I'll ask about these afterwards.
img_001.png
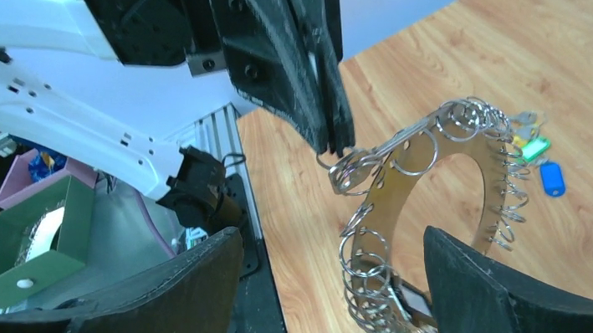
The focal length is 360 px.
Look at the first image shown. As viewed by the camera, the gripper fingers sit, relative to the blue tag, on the left.
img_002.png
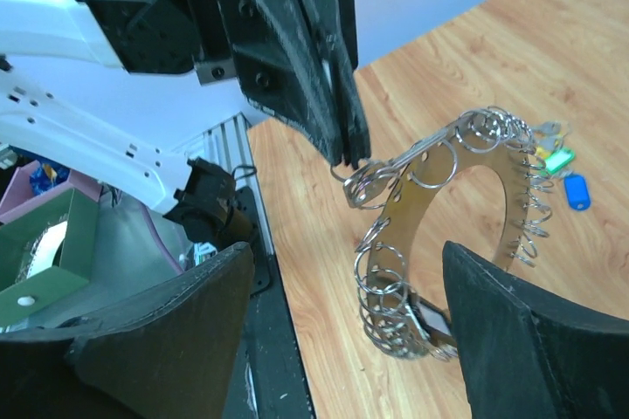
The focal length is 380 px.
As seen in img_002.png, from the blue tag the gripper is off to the left.
